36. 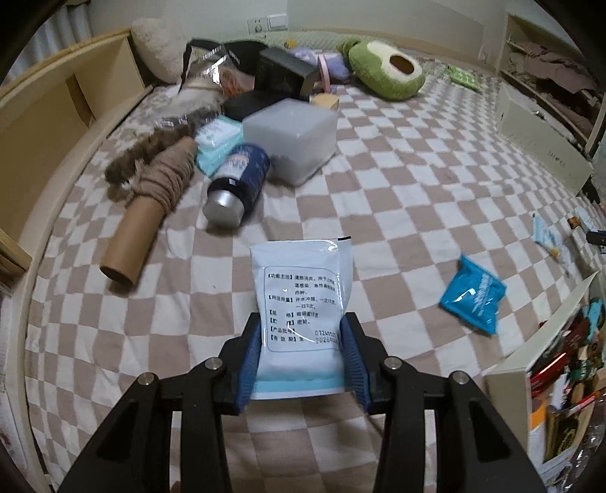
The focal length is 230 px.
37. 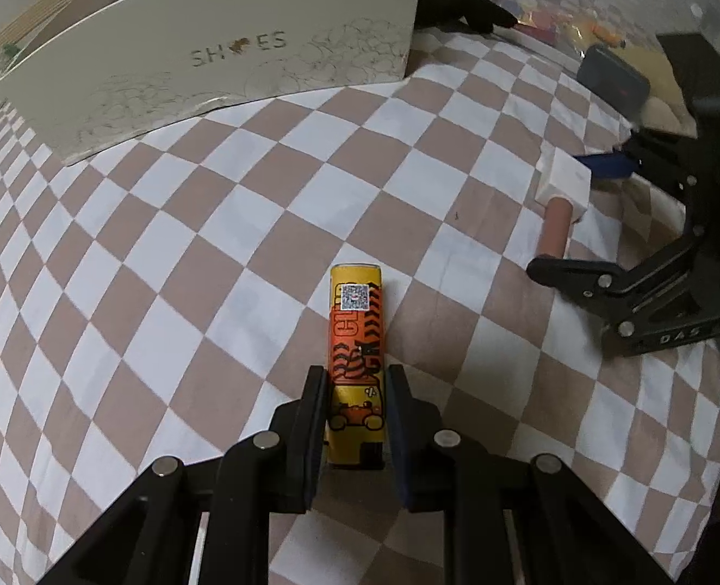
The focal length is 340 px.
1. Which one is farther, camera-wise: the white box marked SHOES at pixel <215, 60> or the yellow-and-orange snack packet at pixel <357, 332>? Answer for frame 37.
the white box marked SHOES
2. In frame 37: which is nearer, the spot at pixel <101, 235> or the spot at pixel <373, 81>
the spot at pixel <101, 235>
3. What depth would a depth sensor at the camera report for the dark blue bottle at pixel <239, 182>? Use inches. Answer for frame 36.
approx. 8.2 in
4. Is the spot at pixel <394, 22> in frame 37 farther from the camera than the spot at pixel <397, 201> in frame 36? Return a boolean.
false
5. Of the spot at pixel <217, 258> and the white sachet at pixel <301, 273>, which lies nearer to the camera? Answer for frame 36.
the white sachet at pixel <301, 273>
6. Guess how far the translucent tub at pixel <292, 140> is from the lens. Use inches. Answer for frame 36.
approx. 8.6 in
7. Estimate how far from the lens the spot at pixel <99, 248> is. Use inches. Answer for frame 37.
approx. 6.4 in
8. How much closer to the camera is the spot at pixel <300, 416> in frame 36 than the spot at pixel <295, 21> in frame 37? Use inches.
1.0 in
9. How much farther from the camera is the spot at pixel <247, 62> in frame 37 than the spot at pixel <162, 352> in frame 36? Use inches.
1.0 in
